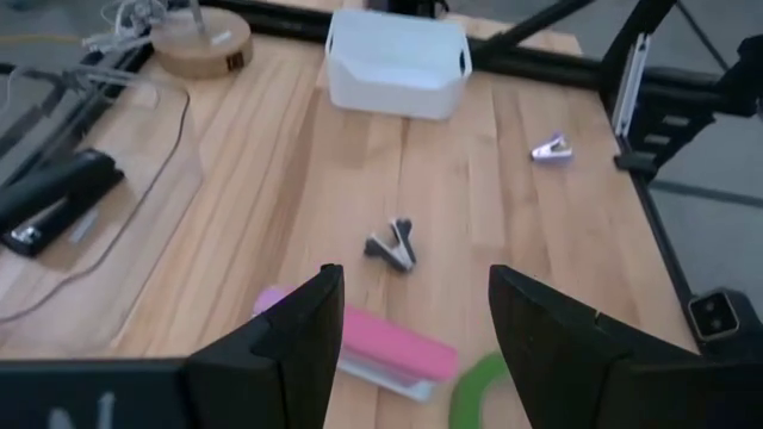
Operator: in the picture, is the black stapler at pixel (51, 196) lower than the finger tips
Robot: No
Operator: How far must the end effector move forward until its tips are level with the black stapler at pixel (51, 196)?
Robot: 25.4cm
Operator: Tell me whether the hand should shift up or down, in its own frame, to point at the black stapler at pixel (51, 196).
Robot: Down
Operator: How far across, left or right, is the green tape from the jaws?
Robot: Right 8.2cm
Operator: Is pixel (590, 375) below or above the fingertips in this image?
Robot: Below
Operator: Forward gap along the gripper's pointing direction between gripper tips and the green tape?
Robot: 17.8cm
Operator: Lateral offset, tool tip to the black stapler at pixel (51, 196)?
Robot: Left 33.1cm
